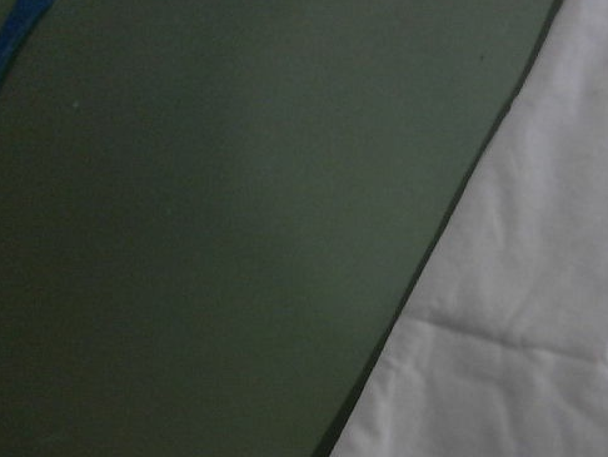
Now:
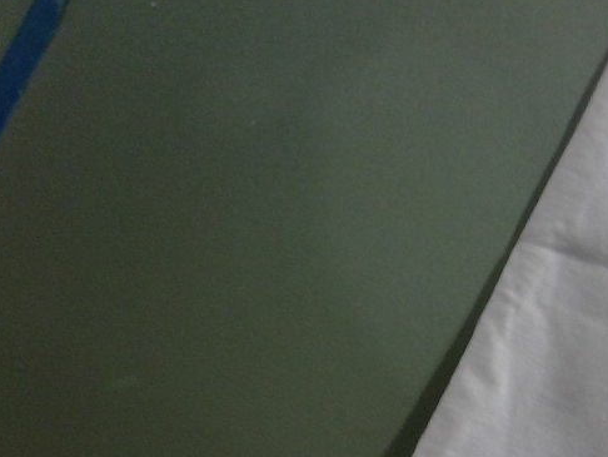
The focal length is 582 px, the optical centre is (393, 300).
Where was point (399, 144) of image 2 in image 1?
[323, 177]
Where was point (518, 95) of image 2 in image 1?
[432, 134]
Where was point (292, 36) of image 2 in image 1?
[222, 73]
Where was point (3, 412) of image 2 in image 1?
out of view
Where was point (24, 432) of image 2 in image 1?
out of view
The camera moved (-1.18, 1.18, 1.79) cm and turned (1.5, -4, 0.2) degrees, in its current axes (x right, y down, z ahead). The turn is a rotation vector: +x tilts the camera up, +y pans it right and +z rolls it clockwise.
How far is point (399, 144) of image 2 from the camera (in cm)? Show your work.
In image 1: (323, 177)
Lens distortion: small
With the camera's turn undone = (323, 177) rotated by (-1.5, 4, -0.2) degrees = (364, 194)
Shift in y = 194 - 144 = 50 px
Pixels from centre = 194 - 300 = -106 px
Depth = (focal length * move down - pixels from centre * move ahead) / shift = (582 * 1.18 - (-106) * 1.79) / 50 = (686.76 - (-189.74)) / 50 = 876.5 / 50 = 17.5 cm
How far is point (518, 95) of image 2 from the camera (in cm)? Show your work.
In image 1: (432, 134)
Lens distortion: small
With the camera's turn undone = (432, 134) rotated by (-1.5, 4, -0.2) degrees = (472, 149)
Shift in y = 149 - 95 = 54 px
Pixels from centre = 149 - 300 = -151 px
Depth = (focal length * move down - pixels from centre * move ahead) / shift = (582 * 1.18 - (-151) * 1.79) / 54 = (686.76 - (-270.29)) / 54 = 957.05 / 54 = 17.7 cm
